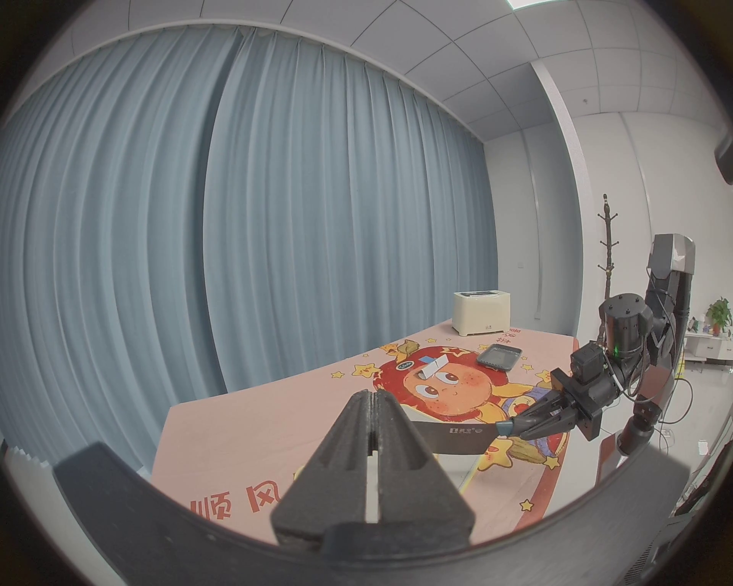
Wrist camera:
Question: Does the spot at column 366, row 384 lie beyond 19 centimeters of the camera? Yes or no?
Answer: Yes.

Question: how far away is the spot at column 439, row 322 from the camera in this shot
Give it in cm. Just the number.
Answer: 173

Question: The spot at column 364, row 113 — depth (cm)? Just the number.
Answer: 114

Question: Can you estimate how far the spot at column 540, row 227 is from the spot at column 324, row 330 (cm)? Just the number.
Answer: 287

Question: In this photo, does the spot at column 396, row 214 lie less than 240 centimeters from the point the shot was taken from? Yes or no?
Answer: Yes.

Question: the depth at the spot at column 492, row 362 (cm)? Just the number.
Answer: 48

